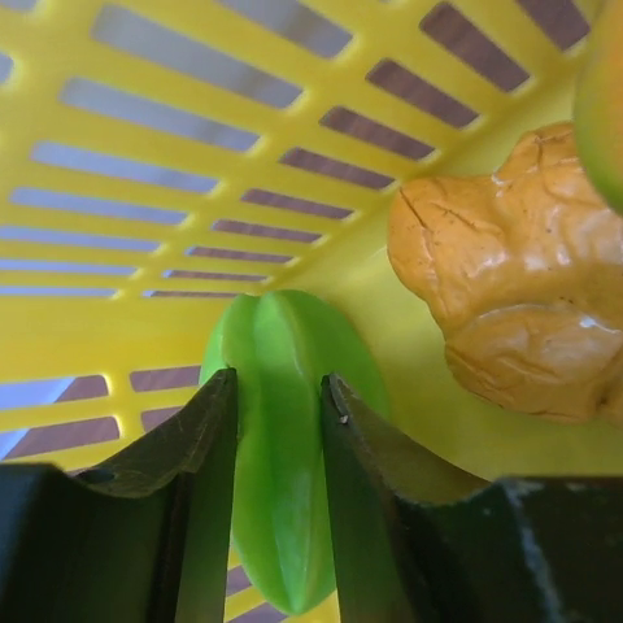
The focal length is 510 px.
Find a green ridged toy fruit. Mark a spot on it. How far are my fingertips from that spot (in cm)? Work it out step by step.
Where the fingertips would meet: pixel (280, 381), depth ≈ 14.9 cm
Green ridged toy fruit: pixel (282, 344), depth ≈ 14.2 cm
Ahead = object depth - fingertip depth = 14.2 - 14.9 = -0.7 cm
Right of the fingertips ≈ 0.0 cm
Down from the fingertips ≈ -1.1 cm
Total distance = sqrt(ahead^2 + right^2 + down^2) = sqrt((-0.7)^2 + 0.0^2 + (-1.1)^2) = 1.3 cm
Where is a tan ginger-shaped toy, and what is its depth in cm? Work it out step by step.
Location: (521, 286)
Edge pixels: (539, 129), (539, 415)
Size in pixels = 415 - 129 = 286 px
True size ≈ 6.3 cm
Distance = focal length * true size / size in pixels = 510 * 6.3 / 286 = 11.2 cm
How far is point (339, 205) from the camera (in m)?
0.146
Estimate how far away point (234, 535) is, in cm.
13.0
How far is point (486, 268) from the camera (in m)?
0.112
